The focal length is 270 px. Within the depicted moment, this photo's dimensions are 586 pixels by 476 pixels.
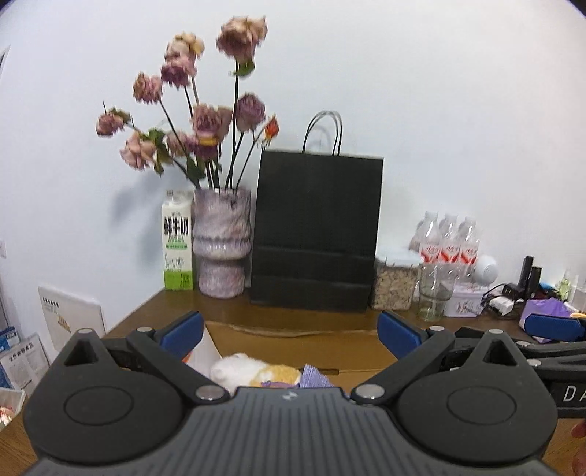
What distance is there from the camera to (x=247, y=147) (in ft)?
2.004

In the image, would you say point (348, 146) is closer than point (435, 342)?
No

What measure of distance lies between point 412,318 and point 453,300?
11.0cm

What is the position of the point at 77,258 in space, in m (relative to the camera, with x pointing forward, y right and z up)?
(0.732, -0.736, -0.048)

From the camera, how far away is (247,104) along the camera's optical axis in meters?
0.437

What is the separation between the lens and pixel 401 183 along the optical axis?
614 millimetres

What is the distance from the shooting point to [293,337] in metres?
0.347

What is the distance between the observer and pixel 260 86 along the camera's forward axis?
23.16 inches

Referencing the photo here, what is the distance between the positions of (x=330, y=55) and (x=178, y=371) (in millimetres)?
716

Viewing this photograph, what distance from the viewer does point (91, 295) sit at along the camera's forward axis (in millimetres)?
755

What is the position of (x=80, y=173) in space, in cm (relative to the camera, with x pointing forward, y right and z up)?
(67.0, -68.0, 23.1)

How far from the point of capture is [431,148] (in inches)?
23.13

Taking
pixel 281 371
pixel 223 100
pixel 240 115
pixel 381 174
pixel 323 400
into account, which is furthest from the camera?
pixel 223 100

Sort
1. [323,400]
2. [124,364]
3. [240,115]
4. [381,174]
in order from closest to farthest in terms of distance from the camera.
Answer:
[323,400] → [124,364] → [240,115] → [381,174]

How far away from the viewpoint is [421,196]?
0.615 m

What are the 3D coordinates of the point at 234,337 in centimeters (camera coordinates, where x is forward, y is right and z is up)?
(34.6, -7.5, -12.3)

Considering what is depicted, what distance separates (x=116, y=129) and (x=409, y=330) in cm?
61.8

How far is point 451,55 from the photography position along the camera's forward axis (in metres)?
0.519

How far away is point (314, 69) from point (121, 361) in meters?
0.690

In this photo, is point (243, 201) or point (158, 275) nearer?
point (243, 201)

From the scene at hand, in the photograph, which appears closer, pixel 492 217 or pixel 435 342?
pixel 435 342

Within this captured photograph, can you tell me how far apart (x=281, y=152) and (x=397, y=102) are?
327 mm

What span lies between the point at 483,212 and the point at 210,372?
0.734 metres
